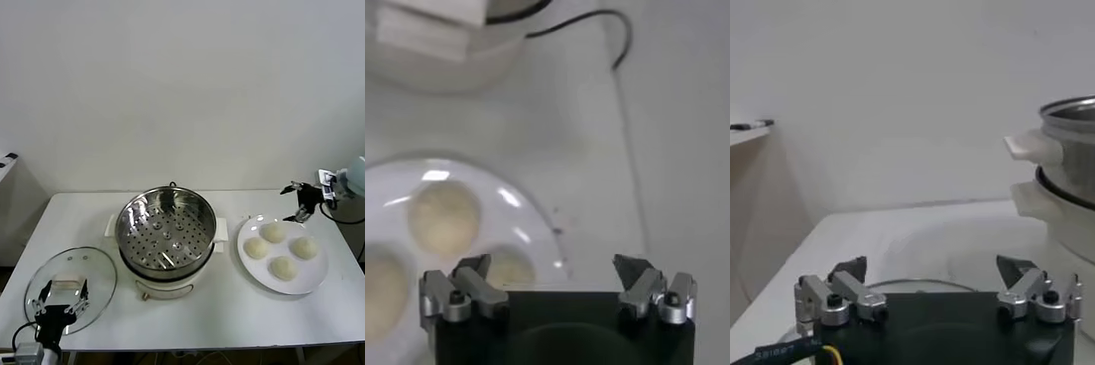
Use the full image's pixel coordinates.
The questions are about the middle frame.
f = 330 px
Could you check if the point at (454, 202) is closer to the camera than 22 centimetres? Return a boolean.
false
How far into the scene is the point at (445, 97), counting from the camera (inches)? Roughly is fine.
17 inches
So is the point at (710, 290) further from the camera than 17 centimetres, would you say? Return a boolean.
true
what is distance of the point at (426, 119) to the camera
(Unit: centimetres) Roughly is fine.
42 centimetres
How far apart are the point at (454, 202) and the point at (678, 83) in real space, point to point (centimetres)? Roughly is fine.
35 centimetres
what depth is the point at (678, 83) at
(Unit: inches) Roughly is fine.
18 inches
